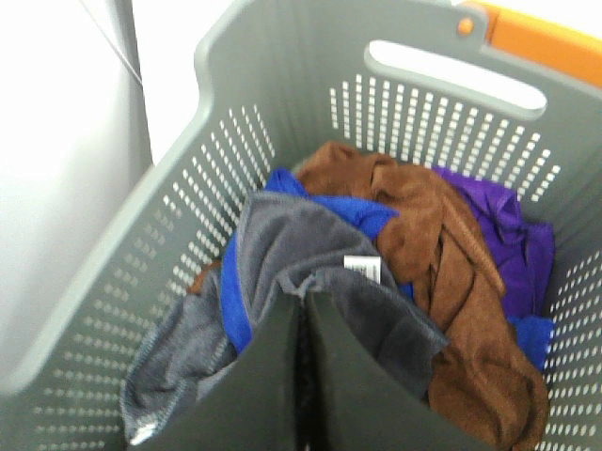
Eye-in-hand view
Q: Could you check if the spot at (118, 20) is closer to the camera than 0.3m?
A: nope
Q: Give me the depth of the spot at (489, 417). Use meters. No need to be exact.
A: about 0.28m
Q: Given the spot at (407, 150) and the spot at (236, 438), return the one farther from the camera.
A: the spot at (407, 150)
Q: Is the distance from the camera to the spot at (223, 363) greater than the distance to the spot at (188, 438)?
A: yep
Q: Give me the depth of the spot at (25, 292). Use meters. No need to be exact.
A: about 0.42m
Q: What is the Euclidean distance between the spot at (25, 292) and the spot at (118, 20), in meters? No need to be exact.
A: about 0.32m
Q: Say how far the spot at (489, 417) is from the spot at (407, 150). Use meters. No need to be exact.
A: about 0.20m
